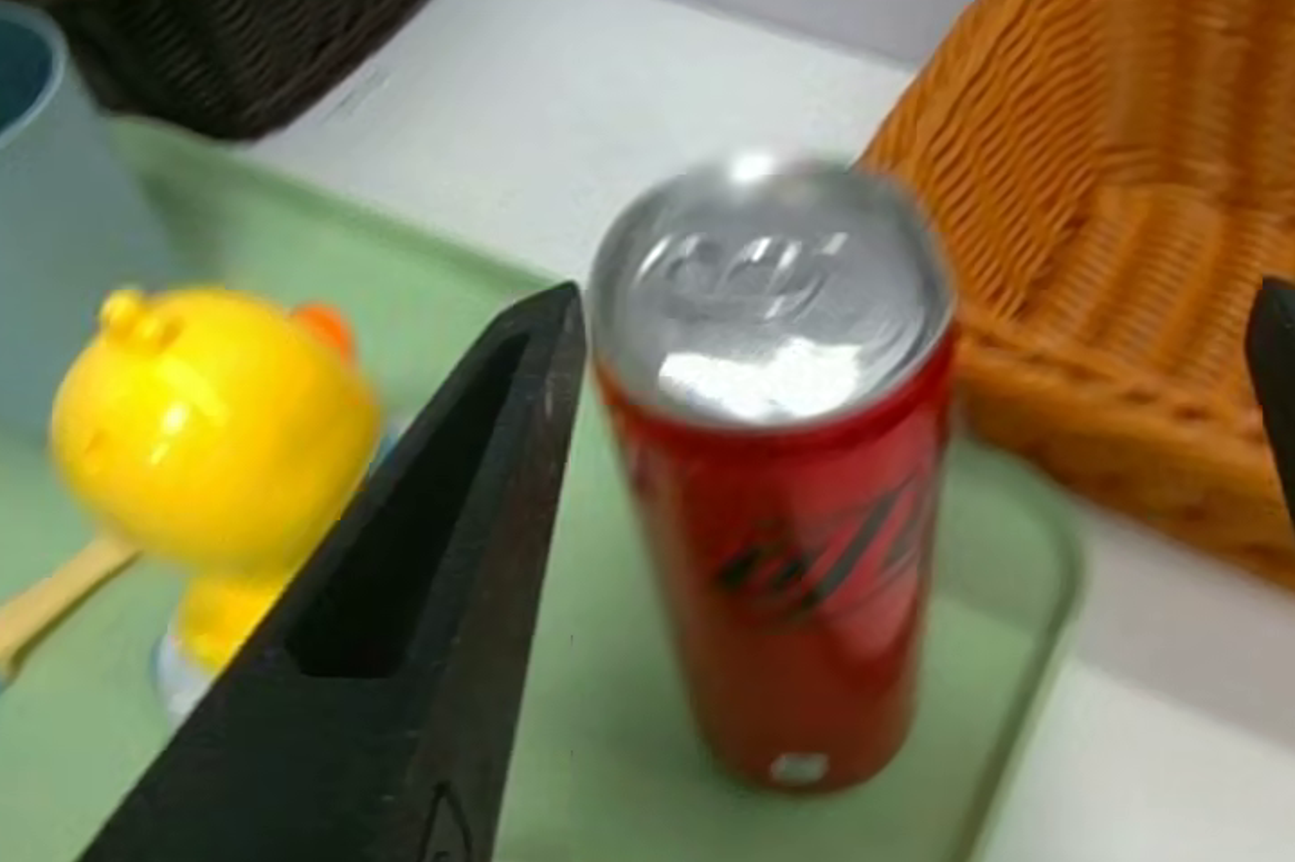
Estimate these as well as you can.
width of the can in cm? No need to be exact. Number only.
5
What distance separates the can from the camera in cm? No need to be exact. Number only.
17
